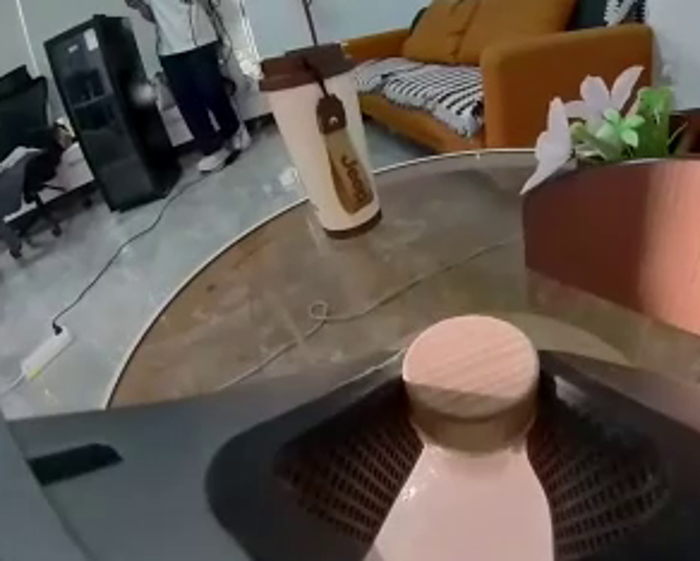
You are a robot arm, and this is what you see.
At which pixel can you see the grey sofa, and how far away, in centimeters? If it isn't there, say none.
none
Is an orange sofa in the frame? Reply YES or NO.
YES.
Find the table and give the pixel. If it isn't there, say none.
(276, 296)
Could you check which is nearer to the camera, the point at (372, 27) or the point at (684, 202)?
The point at (684, 202).
